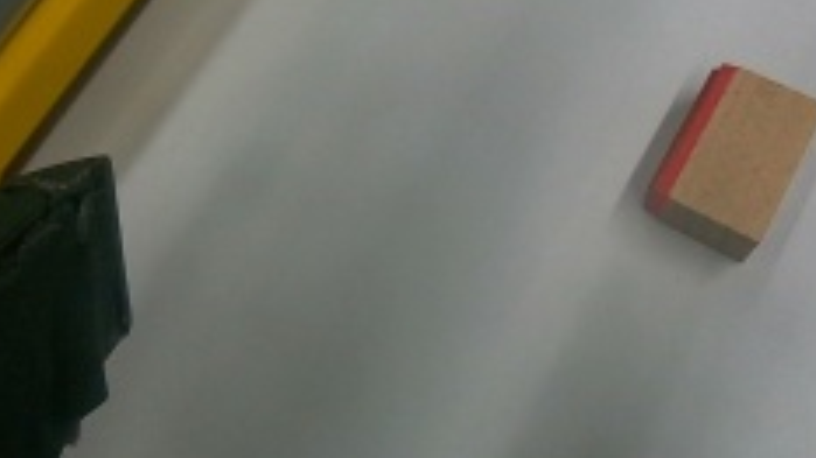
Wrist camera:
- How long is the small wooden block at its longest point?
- 3.7 cm
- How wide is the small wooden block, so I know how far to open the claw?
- 2.4 cm
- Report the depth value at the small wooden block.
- 16.0 cm
